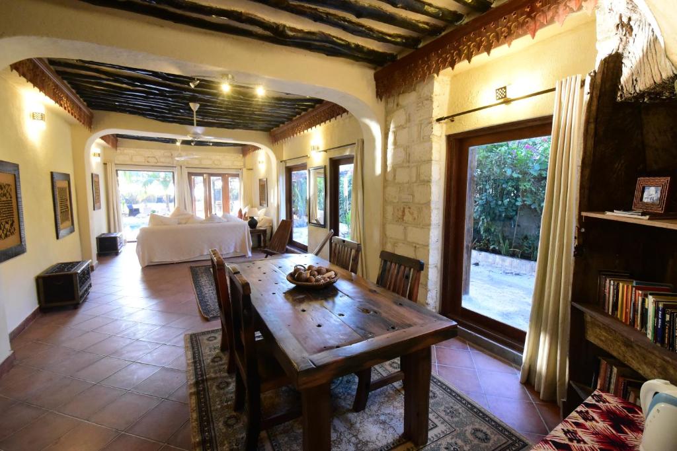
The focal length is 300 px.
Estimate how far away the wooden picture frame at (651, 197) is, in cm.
119.0
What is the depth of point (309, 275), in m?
1.952
